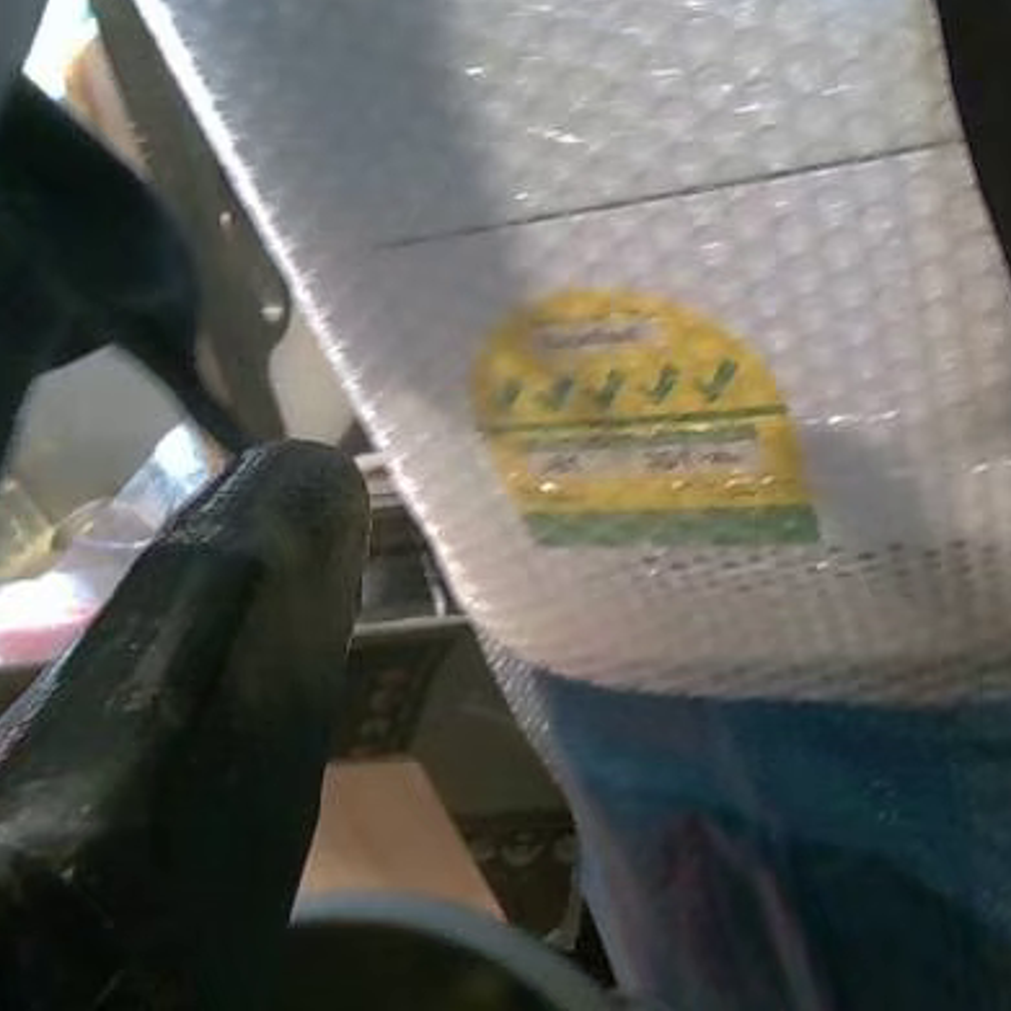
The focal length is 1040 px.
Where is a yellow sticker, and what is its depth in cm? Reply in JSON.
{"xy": [637, 427], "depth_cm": 25.9}
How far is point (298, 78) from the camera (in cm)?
22.3
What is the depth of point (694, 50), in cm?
19.2
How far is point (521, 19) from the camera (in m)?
0.20
